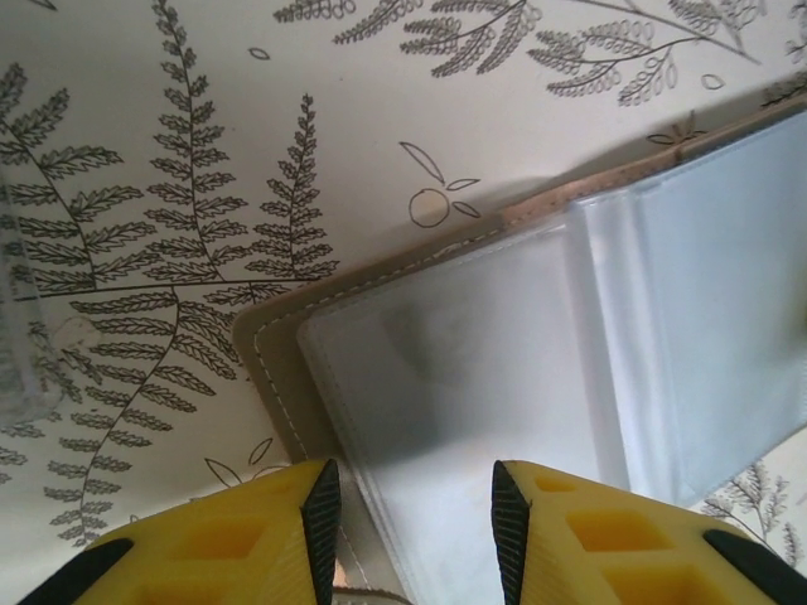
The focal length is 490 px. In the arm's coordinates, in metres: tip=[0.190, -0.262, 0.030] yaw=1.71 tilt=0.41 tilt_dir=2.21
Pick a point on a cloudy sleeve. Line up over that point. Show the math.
Cloudy sleeve: pixel (465, 380)
Going straight down, the gripper lands at: (393, 446)
Offset right in the picture ≈ 0.018 m
Offset up in the picture ≈ 0.013 m
Picture right, in the arm's axes = (cos(yaw), sin(yaw)) = (cos(1.71), sin(1.71)) = (-0.139, 0.990)
Picture up, in the arm's axes = (-sin(yaw), cos(yaw)) = (-0.990, -0.139)
Move = offset right * picture right + offset up * picture up = 0.018 * (-0.139, 0.990) + 0.013 * (-0.990, -0.139) = (-0.015, 0.016) m
New position = tip + move = (0.190, -0.262) + (-0.015, 0.016) = (0.175, -0.246) m
Distance to move = sqrt((-0.015)^2 + 0.016^2) = 0.022 m
Lined up to begin with (within 0.02 m)? 0.022 >= 0.02, so no
